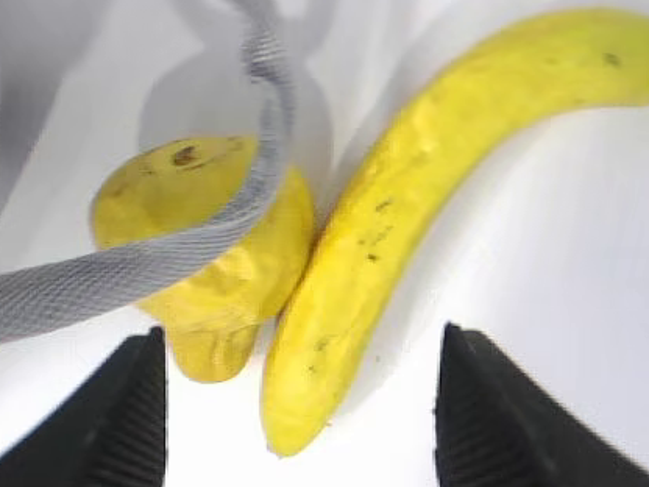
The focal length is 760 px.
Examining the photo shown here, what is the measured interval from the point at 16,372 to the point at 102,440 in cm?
33.2

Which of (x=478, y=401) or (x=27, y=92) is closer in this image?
(x=478, y=401)

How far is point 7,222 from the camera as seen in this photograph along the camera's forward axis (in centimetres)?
40.2

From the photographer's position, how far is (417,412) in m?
0.309

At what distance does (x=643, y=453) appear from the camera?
0.277 metres

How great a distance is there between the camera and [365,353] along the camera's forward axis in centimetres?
32.0

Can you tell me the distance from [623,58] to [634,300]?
8.6cm

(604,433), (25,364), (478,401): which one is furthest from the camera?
(25,364)

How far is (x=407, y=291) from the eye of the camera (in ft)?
1.032

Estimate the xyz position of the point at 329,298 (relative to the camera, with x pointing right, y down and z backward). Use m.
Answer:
(0.002, 0.020, -0.282)

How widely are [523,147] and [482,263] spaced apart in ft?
0.157

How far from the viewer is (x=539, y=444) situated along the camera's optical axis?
8.6cm

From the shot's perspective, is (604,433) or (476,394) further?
(604,433)

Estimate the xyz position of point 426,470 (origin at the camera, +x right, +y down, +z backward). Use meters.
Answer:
(0.040, 0.089, -0.306)

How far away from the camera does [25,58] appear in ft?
1.345

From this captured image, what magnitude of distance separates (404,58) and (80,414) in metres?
0.261

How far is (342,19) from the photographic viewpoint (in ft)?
1.106

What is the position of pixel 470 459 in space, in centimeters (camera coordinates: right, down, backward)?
(1.9, 2.9, -10.3)

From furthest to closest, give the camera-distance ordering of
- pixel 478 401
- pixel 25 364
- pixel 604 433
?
1. pixel 25 364
2. pixel 604 433
3. pixel 478 401

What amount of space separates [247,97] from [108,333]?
13.2 cm

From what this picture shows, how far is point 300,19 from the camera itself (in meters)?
0.345

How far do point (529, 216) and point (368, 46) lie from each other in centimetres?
10.2

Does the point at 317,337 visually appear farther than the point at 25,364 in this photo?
No
